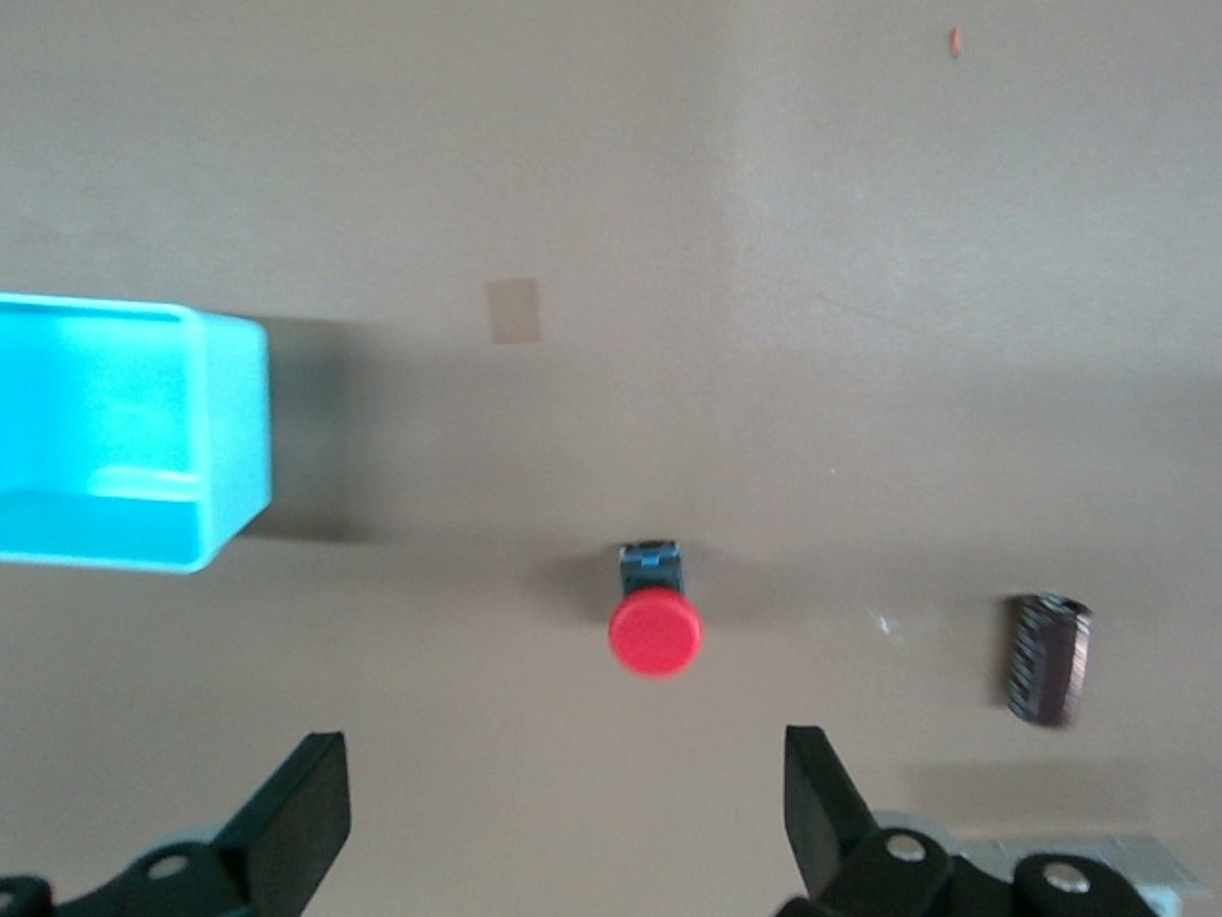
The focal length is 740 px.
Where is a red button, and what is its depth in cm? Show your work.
Location: (655, 621)
Opposite edges: (610, 631), (701, 631)
Span in the image = 701 − 610 = 91 px
Actual span ≈ 3.8 cm
Depth = focal length × actual span / span in the image = 740 × 3.8 / 91 = 30.9 cm
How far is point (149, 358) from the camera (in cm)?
35.5
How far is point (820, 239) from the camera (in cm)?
34.3
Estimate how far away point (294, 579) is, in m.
0.378
